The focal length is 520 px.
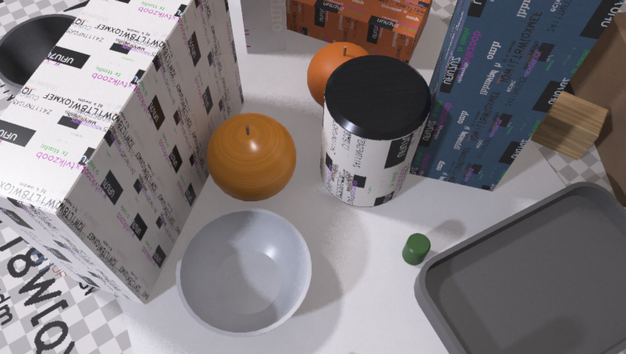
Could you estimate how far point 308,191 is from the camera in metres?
0.440

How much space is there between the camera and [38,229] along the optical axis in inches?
11.41

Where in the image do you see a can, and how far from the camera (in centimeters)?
(371, 127), 34.0 centimeters

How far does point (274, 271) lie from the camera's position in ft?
1.316

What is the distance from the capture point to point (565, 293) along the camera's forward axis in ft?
1.305

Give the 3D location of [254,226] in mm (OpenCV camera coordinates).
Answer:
(-46, 38, 404)

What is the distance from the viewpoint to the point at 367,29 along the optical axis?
1.594 feet

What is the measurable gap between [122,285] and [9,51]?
0.212 meters

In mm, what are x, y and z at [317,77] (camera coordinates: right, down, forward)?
(3, -85, 443)

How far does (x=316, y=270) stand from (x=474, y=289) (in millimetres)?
122

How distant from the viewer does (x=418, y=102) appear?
351mm

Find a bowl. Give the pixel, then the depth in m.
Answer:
(243, 272), 0.400 m

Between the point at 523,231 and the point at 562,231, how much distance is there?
3.2cm

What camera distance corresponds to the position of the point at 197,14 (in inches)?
13.16

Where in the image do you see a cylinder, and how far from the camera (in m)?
(415, 248), 0.390 m

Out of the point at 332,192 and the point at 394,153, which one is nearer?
the point at 394,153

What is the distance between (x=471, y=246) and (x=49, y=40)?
385 mm

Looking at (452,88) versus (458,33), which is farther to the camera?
(452,88)

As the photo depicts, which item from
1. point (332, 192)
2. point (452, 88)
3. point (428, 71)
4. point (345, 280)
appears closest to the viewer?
point (452, 88)

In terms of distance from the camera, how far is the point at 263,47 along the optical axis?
50.8 cm

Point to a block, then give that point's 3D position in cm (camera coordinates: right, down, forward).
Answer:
(570, 125), at (21.4, -4.3, 43.1)
